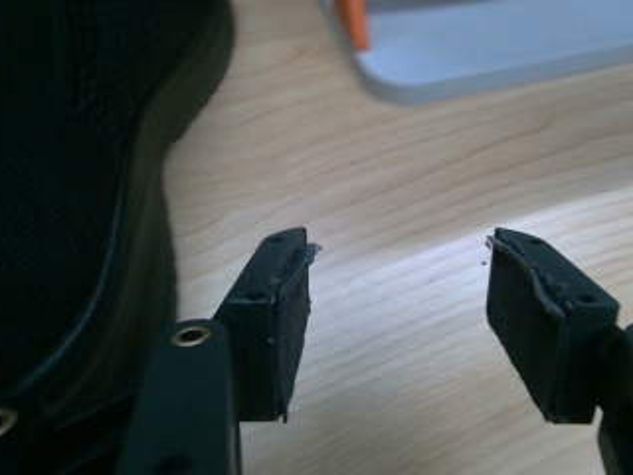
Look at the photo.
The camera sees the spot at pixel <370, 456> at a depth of 15 cm.
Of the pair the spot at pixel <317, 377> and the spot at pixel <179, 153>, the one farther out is the spot at pixel <179, 153>.
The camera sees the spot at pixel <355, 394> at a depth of 17 cm.
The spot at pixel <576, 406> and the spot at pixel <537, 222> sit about 16 cm from each other.
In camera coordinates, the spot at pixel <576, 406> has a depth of 7 cm.
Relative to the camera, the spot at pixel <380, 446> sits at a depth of 16 cm.
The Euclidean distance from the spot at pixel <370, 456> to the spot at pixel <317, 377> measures 4 cm.
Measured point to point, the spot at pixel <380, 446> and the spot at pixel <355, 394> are 2 cm apart.
